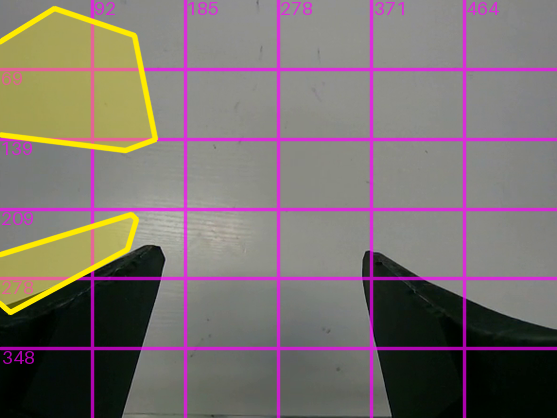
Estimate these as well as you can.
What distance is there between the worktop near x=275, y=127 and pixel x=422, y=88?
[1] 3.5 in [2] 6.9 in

[2] 6.9 in

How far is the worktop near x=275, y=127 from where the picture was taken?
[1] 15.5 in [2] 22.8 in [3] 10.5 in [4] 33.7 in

[1] 15.5 in

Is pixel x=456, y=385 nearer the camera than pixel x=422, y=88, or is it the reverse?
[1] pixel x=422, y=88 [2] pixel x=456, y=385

[2] pixel x=456, y=385

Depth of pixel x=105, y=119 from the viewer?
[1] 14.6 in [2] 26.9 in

[1] 14.6 in

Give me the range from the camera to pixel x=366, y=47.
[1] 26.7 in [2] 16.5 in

[2] 16.5 in

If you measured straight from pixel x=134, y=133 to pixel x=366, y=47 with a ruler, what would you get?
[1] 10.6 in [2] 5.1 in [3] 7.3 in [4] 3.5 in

[1] 10.6 in

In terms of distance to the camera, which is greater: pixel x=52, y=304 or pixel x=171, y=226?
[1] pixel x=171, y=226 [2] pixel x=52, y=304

[1] pixel x=171, y=226

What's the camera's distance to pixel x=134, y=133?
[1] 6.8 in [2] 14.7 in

[2] 14.7 in

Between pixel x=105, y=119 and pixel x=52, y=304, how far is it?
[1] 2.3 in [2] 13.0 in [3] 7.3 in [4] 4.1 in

[2] 13.0 in

